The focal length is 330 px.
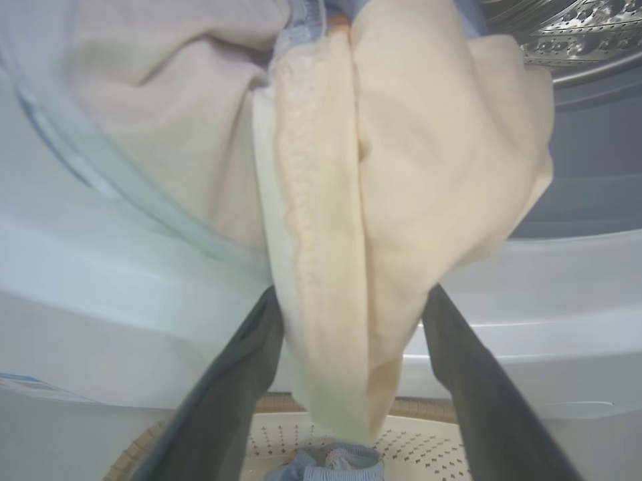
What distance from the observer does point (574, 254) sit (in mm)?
121

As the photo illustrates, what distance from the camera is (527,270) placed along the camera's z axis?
0.13 meters

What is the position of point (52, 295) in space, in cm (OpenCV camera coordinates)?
(-10.6, 2.2, 14.1)

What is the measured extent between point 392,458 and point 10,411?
1.207 feet

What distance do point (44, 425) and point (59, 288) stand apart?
0.29m

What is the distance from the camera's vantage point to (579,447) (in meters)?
0.33

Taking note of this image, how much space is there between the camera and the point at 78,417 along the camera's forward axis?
339 millimetres

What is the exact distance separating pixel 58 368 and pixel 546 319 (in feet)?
0.92

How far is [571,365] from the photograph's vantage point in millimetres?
166

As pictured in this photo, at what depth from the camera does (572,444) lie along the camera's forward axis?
0.33 m

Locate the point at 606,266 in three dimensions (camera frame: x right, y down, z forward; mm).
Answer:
(118, 11, 122)

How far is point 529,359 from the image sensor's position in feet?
0.53

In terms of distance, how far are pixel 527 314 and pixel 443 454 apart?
0.19 m

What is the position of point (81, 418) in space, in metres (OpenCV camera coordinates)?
(-0.228, 0.171, 0.339)

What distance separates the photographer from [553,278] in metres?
0.13

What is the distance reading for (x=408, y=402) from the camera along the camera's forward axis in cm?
23.6

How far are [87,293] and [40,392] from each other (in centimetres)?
20.3
